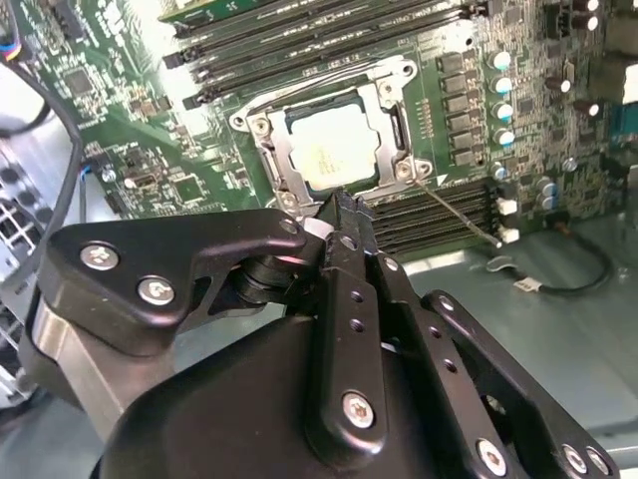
Between the green motherboard at (120, 130) and the point at (310, 80), the distance is 111 mm.
The depth of the shiny silver cpu cover at (273, 159) is 223 mm.
The distance of the point at (125, 271) from the pale silvery-grey cpu at (335, 151) is about 164 mm.
